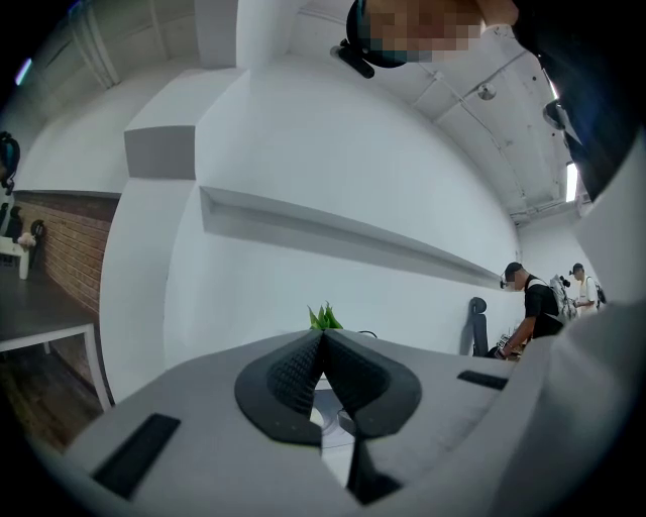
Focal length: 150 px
> which one is more distant the plant at (323,318) or the surface at (447,147)
the surface at (447,147)
> which one is more distant the surface at (322,232) or the surface at (262,151)
the surface at (322,232)
> For this image, determine the depth of the surface at (425,242). Answer in mm.
roughly 771 mm
> How far is the surface at (371,327) from me, looking through this camera (mm)?
roughly 767 mm
> Can you measure the plant at (323,318) to the surface at (371,327) (mm)?
roughly 547 mm
